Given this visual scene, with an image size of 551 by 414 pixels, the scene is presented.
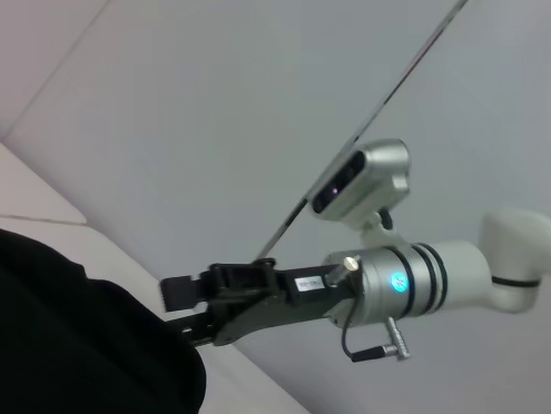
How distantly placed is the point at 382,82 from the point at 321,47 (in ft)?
0.30

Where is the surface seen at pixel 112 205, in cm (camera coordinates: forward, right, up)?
(90.6, -21.5, 0.2)

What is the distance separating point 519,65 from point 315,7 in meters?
0.26

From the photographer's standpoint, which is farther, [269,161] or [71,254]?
[269,161]

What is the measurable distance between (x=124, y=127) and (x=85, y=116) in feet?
0.19

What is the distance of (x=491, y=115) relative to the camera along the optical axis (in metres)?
0.82

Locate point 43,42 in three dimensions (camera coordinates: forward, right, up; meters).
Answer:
(0.933, -0.314, 0.224)

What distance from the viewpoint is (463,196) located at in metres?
0.82

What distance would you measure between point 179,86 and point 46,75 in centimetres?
18.8

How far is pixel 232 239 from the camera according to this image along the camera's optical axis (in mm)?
874

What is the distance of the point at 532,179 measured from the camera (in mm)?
807

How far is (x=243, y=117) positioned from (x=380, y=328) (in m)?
0.32

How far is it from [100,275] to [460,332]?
42.2 cm

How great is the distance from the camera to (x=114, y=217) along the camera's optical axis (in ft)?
2.97

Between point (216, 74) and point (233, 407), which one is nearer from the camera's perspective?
point (233, 407)

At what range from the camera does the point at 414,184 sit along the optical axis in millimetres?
837

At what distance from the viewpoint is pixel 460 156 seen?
0.83m

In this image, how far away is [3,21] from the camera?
944 millimetres

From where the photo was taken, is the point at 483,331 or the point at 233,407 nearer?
the point at 233,407

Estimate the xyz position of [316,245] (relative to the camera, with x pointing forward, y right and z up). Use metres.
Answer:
(0.855, 0.052, -0.049)

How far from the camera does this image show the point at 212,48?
890 millimetres
